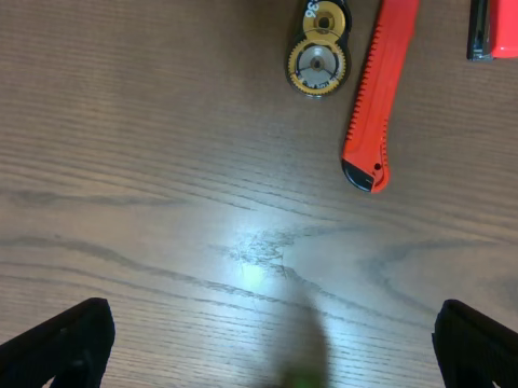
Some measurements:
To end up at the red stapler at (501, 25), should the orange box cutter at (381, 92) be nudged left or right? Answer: Right.
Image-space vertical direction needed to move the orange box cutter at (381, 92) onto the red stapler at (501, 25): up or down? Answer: Up.
